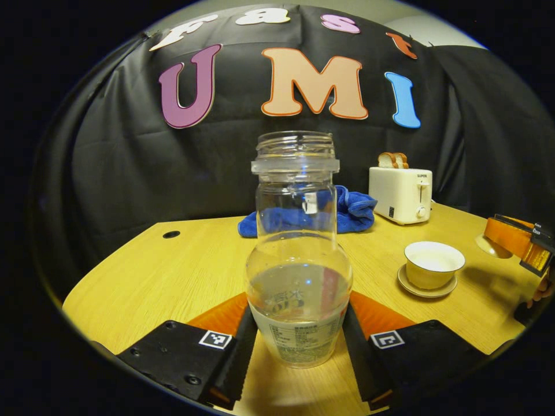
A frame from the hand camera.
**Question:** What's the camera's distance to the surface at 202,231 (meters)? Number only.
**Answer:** 0.483

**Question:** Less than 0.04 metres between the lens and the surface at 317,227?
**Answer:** No.

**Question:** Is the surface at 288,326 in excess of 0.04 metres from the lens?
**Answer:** Yes.

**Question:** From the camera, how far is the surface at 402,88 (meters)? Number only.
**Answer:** 0.444

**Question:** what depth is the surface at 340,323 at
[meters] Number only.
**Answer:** 0.091

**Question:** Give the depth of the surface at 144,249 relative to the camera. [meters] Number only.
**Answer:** 0.380

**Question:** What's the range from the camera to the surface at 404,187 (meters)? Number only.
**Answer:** 0.371

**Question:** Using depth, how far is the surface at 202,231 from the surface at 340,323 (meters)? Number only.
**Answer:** 0.465

